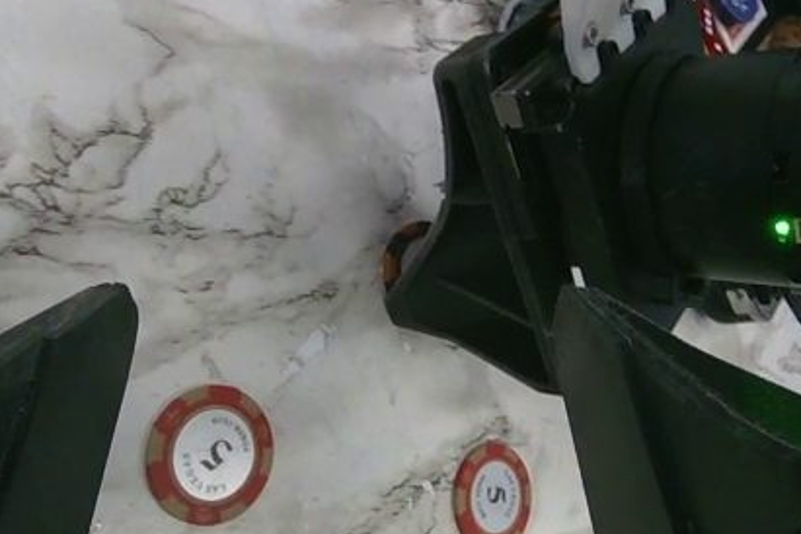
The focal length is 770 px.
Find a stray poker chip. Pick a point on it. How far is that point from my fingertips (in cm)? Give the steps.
Where the fingertips would meet: pixel (342, 305), depth ≈ 14.9 cm
Stray poker chip: pixel (211, 443), depth ≈ 22.7 cm
Forward = object depth - fingertip depth = 22.7 - 14.9 = 7.8 cm
Right of the fingertips ≈ -4.2 cm
Down from the fingertips ≈ 5.1 cm
Total distance = sqrt(forward^2 + right^2 + down^2) = sqrt(7.8^2 + (-4.2)^2 + 5.1^2) = 10.2 cm
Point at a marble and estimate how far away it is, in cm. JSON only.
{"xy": [108, 2], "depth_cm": 23.5}
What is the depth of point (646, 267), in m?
0.20
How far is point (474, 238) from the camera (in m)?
0.23
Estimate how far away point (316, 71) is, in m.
0.28
